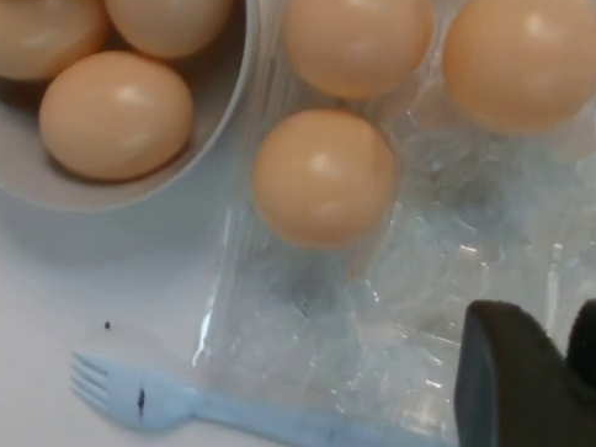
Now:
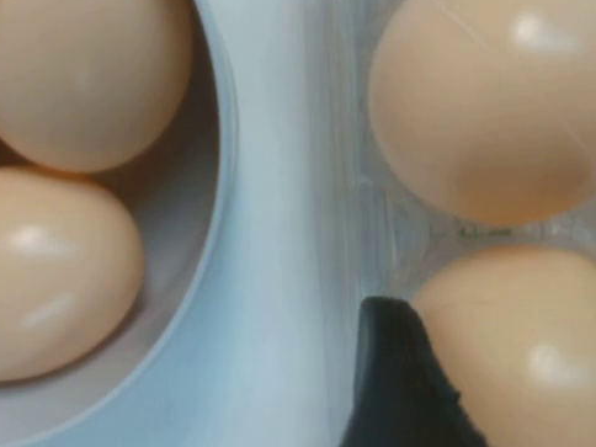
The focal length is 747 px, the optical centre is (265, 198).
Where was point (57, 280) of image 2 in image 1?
[142, 120]
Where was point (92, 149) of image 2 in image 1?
[172, 45]
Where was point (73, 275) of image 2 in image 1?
[152, 119]
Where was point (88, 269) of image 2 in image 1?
[161, 117]
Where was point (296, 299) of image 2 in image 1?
hidden
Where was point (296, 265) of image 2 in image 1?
hidden
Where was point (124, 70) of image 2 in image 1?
out of view
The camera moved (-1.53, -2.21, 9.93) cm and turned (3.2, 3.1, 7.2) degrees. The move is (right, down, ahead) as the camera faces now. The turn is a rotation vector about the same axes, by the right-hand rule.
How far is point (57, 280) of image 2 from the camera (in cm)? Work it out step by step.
Match in image 1: (142, 120)
Lens distortion: small
Without the rotation = (142, 120) rotated by (-3.2, -3.1, -7.2) degrees = (94, 180)
Shift in y = 180 - 280 = -100 px
Pixels from centre = 180 - 198 = -18 px
Depth = (focal length * move down - pixels from centre * move ahead) / shift = (747 * (-2.21) - (-18) * 9.93) / (-100) = (-1650.87 - (-178.74)) / (-100) = -1472.13 / (-100) = 14.7 cm
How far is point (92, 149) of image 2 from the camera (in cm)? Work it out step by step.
Match in image 1: (172, 45)
Lens distortion: small
Without the rotation = (172, 45) rotated by (-3.2, -3.1, -7.2) degrees = (116, 102)
Shift in y = 102 - 149 = -47 px
Pixels from centre = 102 - 198 = -96 px
Depth = (focal length * move down - pixels from centre * move ahead) / shift = (747 * (-2.21) - (-96) * 9.93) / (-47) = (-1650.87 - (-953.28)) / (-47) = -697.59 / (-47) = 14.8 cm
